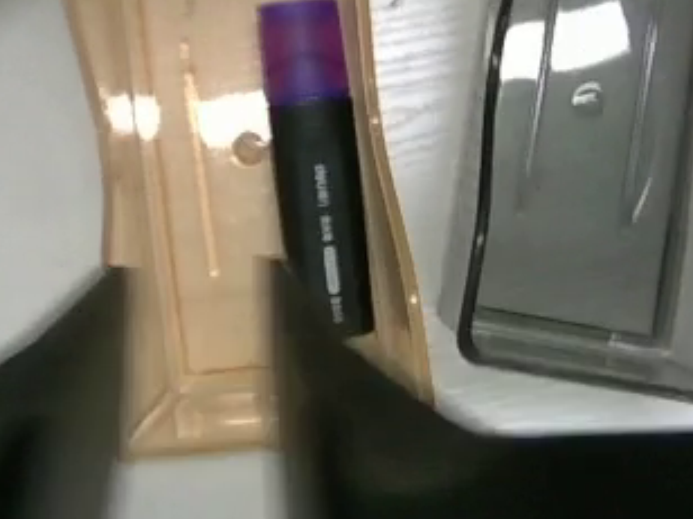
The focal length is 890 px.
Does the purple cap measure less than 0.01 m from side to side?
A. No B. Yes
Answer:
A
